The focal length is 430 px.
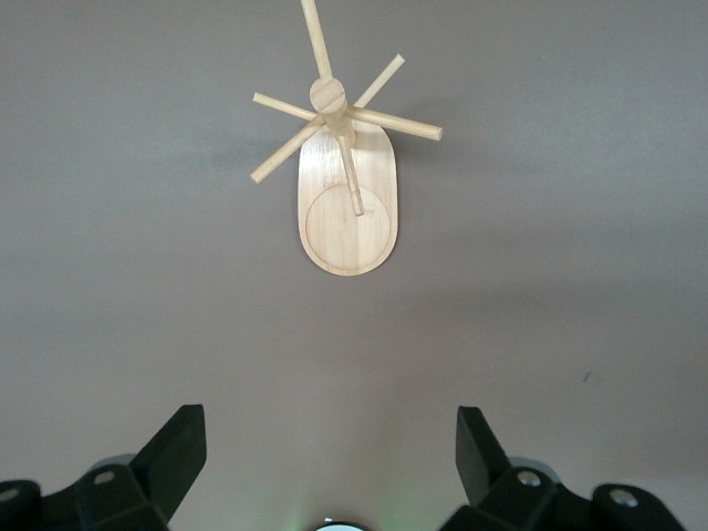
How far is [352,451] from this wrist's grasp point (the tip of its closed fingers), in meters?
0.563

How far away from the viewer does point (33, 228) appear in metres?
0.619

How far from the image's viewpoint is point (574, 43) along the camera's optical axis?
55.8 cm

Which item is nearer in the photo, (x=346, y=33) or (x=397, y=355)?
(x=346, y=33)

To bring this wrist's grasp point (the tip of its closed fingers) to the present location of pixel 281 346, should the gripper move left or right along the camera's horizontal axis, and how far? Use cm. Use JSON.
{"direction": "left", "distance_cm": 10.4}

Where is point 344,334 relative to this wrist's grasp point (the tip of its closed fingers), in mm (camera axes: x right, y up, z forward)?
(-9, -34, 477)

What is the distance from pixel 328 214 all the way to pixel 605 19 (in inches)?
17.40

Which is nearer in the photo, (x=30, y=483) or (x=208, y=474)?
(x=30, y=483)

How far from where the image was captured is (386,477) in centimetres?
68.7

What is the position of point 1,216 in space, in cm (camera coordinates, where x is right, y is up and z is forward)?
(-51.5, 7.8, 61.6)

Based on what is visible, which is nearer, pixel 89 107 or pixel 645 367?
pixel 89 107

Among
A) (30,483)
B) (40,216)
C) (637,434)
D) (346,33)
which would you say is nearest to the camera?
(30,483)

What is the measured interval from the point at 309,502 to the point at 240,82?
2.140 ft

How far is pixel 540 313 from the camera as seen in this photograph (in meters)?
0.629

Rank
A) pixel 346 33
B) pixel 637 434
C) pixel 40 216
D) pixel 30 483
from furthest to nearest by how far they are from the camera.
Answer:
pixel 637 434 > pixel 40 216 > pixel 346 33 > pixel 30 483

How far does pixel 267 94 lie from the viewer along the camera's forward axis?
0.578 metres

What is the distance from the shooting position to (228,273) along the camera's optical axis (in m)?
0.627

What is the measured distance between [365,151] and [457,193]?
0.461 feet

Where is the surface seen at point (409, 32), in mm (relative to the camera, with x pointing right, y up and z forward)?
(69, 312, 560)

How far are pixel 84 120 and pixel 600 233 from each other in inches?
29.15

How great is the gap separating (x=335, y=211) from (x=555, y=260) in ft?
1.060

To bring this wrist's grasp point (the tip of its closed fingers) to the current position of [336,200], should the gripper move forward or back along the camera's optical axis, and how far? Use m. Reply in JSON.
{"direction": "forward", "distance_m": 0.427}

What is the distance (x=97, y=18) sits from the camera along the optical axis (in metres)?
0.564

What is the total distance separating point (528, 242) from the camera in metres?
0.610

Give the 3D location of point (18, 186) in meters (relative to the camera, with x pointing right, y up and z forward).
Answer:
(-0.485, 0.120, 0.608)

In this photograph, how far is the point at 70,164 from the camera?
60.0 cm

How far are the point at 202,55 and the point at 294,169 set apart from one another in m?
0.192
